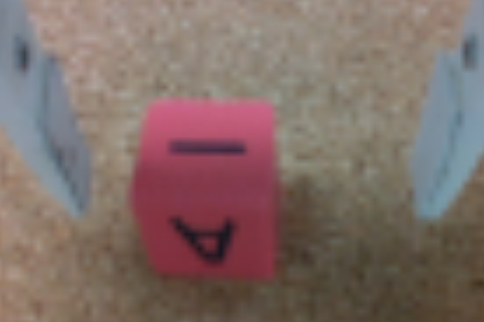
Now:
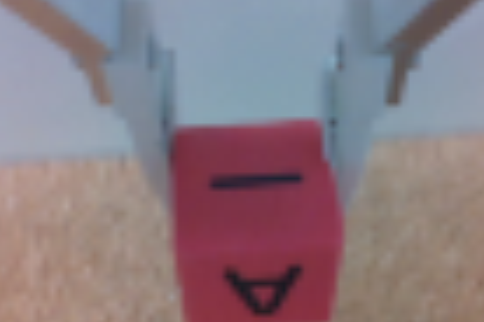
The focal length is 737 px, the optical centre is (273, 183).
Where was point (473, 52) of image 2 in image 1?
out of view
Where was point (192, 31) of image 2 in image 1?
out of view
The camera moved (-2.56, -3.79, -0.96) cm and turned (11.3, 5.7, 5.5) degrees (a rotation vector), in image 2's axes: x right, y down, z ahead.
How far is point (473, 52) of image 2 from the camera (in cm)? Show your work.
Match in image 1: out of view, so can't triangulate
Estimated depth ≈ 32.6 cm
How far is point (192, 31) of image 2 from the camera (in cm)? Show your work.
Match in image 1: out of view, so can't triangulate
Estimated depth ≈ 32.4 cm
